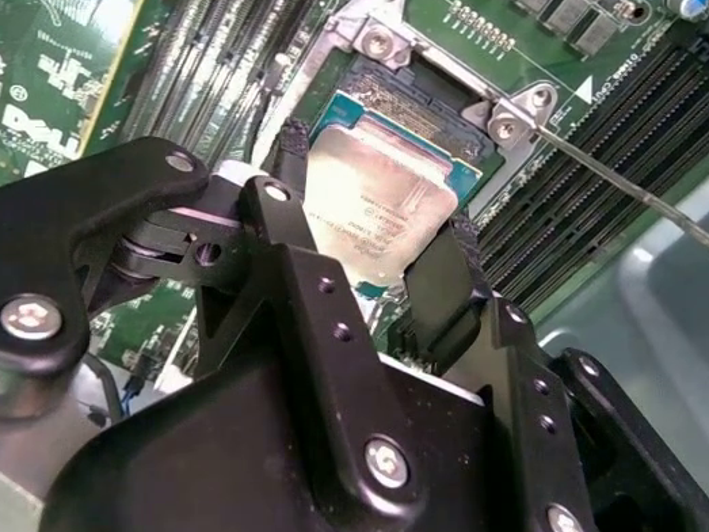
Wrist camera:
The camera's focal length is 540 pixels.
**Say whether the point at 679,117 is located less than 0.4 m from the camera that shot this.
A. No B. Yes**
B. Yes

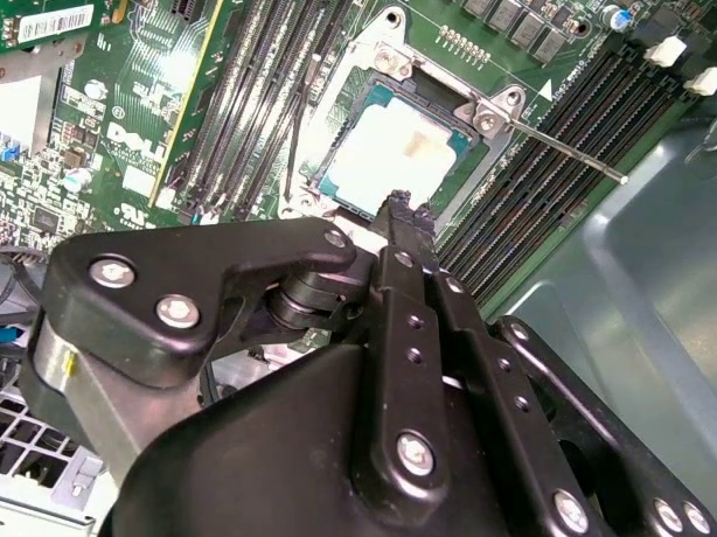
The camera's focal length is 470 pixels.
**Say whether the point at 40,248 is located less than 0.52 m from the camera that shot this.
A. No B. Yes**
B. Yes

